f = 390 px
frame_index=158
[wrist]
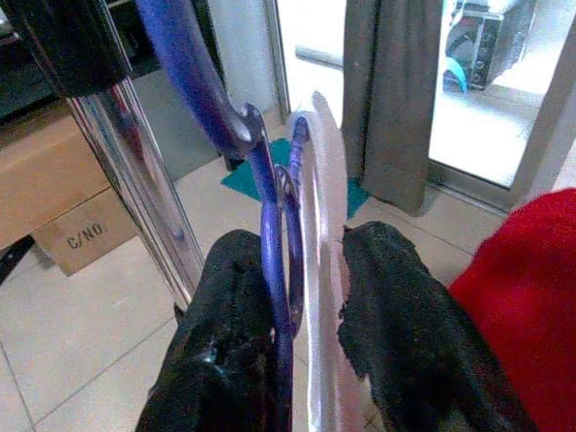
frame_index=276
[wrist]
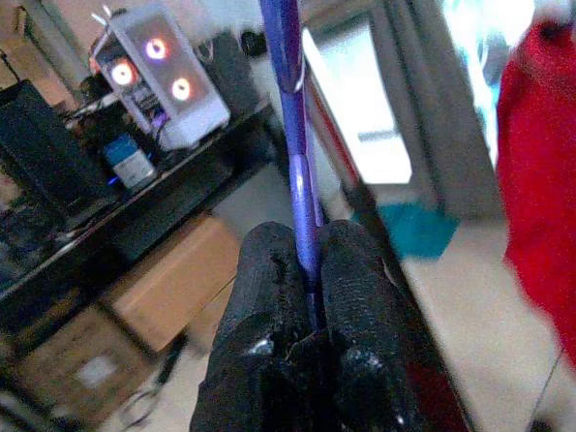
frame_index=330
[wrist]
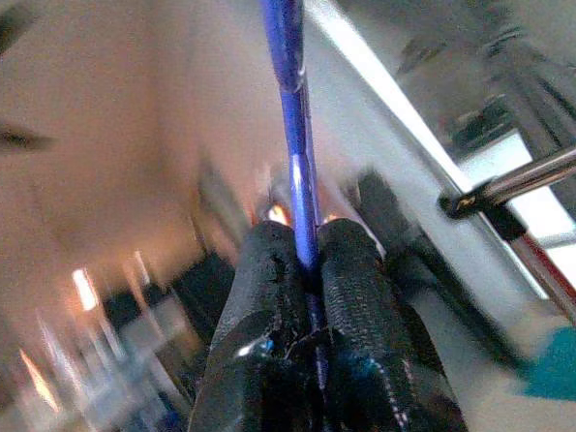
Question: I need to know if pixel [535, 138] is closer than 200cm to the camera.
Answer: Yes.

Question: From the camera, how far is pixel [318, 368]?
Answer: 6.4cm.

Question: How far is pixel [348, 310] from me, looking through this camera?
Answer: 6.4cm.

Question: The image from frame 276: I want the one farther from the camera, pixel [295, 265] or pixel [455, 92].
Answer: Pixel [455, 92].

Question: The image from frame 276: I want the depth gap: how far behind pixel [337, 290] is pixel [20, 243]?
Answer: 112.2cm.

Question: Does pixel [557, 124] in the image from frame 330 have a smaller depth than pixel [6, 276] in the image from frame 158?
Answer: Yes.

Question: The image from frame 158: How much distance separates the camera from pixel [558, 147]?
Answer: 88.1cm.

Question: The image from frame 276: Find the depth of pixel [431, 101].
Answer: 108.4cm.

